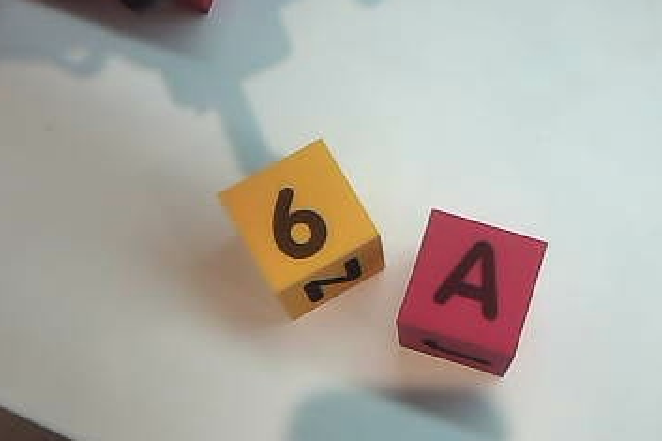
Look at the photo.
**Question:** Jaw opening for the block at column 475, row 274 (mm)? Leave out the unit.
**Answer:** 50

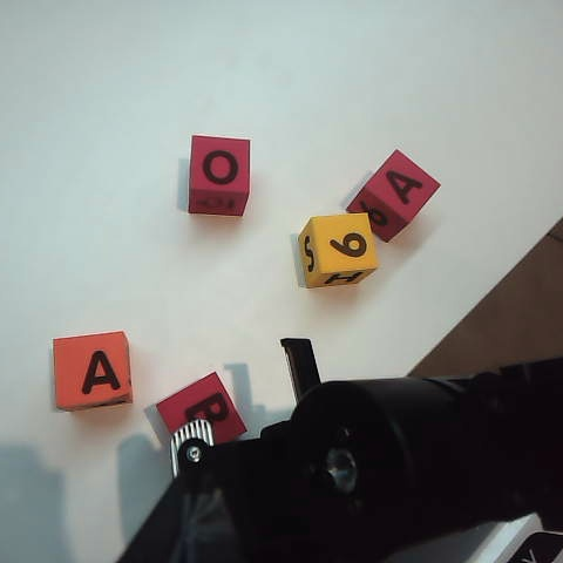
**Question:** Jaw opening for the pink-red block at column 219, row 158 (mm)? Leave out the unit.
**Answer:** 49

